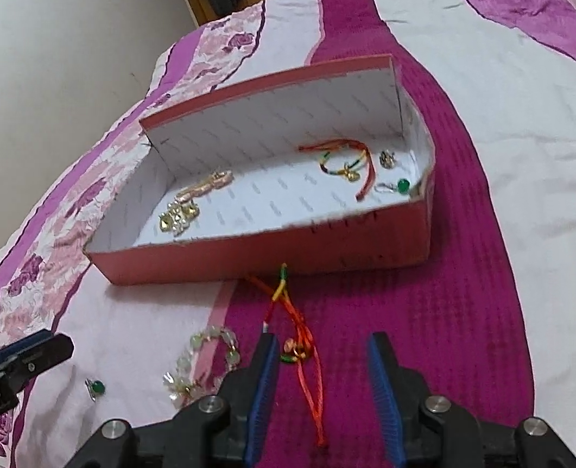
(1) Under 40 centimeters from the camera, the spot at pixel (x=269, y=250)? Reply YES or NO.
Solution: YES
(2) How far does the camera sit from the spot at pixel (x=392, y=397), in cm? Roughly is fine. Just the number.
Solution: 8
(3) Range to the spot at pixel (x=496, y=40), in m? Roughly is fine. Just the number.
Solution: 0.45
